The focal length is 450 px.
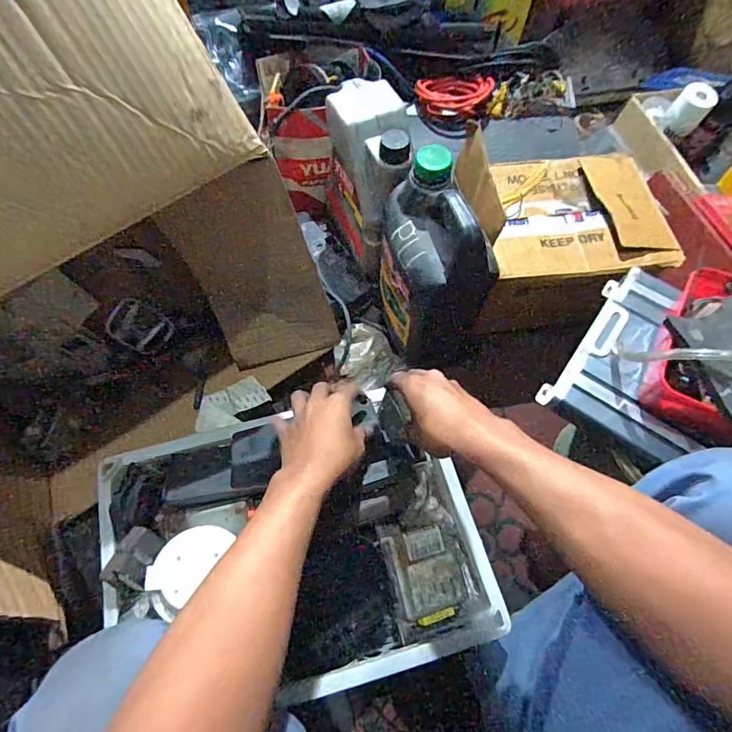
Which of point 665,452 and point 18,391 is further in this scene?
point 18,391

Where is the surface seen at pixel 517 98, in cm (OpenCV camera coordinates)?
(27.6, -48.9, 82.4)

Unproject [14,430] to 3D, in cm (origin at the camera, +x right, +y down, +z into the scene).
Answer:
(-47.8, 8.8, 61.4)

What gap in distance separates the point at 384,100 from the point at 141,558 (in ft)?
2.167

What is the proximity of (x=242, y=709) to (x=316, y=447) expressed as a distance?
0.200m

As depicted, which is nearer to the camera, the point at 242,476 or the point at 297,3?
the point at 242,476

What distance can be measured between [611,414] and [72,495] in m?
0.742

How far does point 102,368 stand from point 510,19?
3.466ft

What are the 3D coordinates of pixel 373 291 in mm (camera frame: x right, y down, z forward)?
(12, -127, 769)

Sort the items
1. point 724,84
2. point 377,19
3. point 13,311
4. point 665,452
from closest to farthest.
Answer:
point 665,452 → point 13,311 → point 377,19 → point 724,84

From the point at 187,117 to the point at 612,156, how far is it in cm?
66.8

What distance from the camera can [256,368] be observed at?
71.6 cm

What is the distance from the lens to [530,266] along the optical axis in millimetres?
651

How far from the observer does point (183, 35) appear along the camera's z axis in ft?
1.258

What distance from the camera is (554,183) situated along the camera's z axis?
73.2 centimetres

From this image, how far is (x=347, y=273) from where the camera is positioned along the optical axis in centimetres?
77.3

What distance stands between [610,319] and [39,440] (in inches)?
30.98

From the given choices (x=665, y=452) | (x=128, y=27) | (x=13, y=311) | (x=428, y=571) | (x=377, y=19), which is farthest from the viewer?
(x=377, y=19)

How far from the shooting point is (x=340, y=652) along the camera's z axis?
0.522m

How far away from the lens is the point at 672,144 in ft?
2.664

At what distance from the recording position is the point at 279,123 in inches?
28.67

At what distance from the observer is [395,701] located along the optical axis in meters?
0.579

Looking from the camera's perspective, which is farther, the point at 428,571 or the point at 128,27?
the point at 428,571
